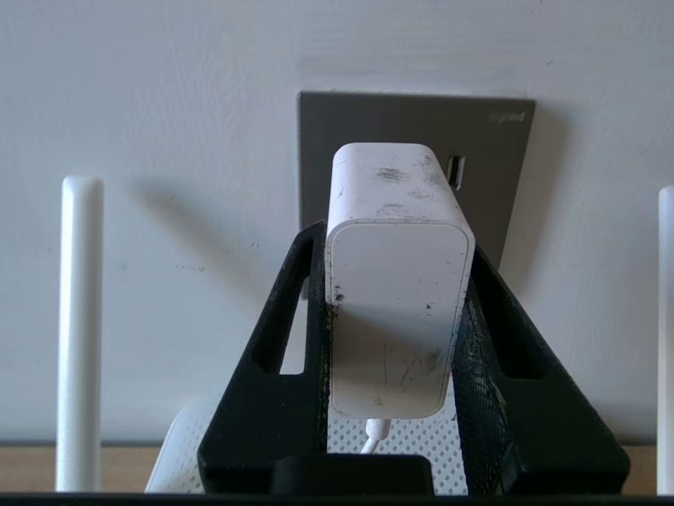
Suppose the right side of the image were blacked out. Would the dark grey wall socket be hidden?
Yes
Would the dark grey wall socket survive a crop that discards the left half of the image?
Yes
